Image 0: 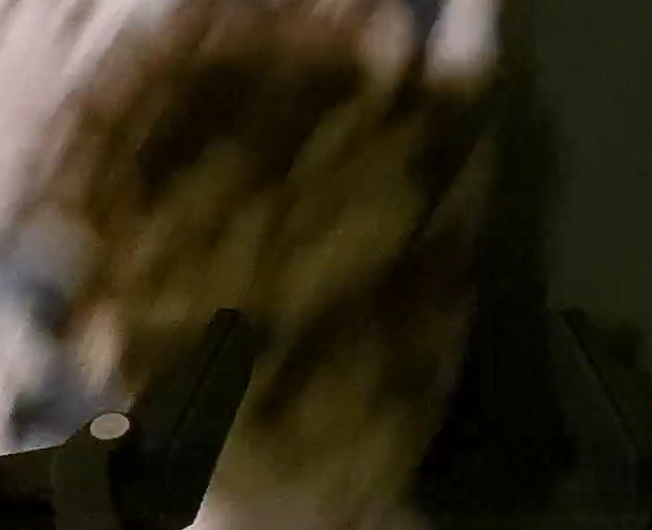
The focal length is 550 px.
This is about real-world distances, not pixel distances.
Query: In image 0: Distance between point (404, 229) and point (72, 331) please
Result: 121 mm
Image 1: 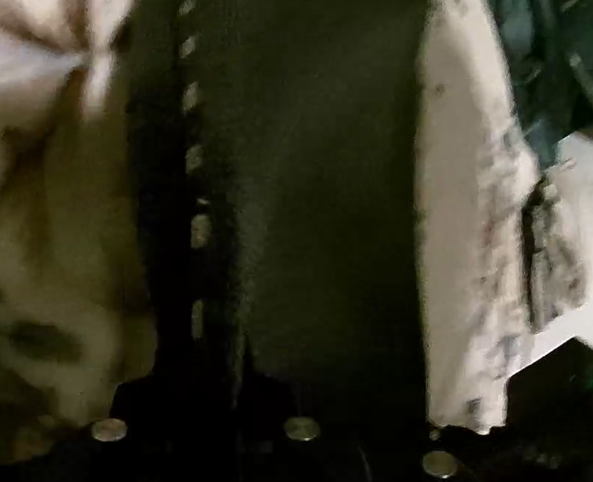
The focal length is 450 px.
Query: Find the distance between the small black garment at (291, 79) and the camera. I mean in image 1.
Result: 199 mm
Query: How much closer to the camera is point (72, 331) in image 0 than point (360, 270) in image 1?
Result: 54 mm
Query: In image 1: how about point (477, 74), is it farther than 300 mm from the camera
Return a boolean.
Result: true
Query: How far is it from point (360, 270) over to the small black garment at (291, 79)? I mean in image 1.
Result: 98 mm
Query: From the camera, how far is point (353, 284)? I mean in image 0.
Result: 190 mm
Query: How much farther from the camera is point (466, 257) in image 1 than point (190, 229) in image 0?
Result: 320 mm
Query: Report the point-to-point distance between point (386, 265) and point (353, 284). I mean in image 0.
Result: 14 mm
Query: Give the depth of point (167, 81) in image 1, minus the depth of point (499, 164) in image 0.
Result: -37 mm
